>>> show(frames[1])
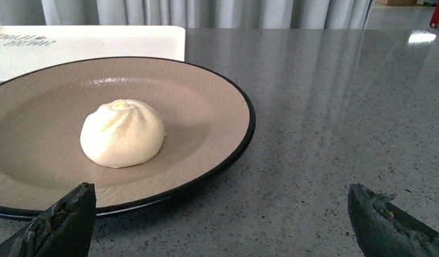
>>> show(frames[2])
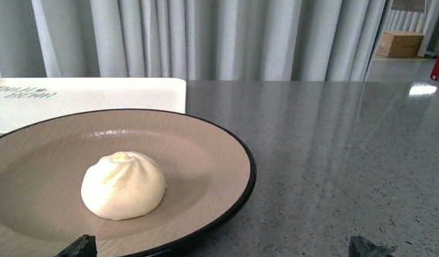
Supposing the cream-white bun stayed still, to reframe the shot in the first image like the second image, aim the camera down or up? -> up
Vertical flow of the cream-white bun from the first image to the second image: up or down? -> down
